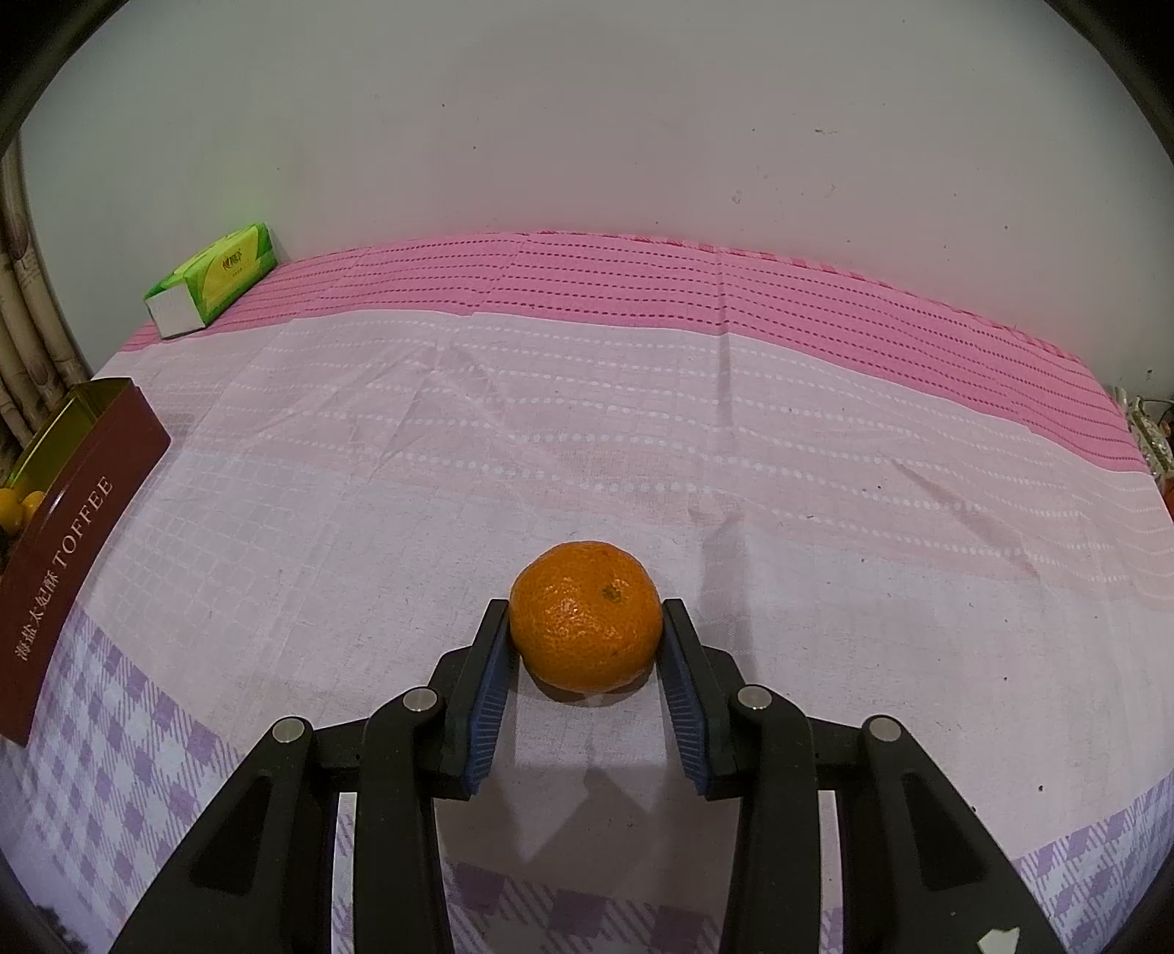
gripper aperture needed for the mandarin near (585,615)? 3.7 centimeters
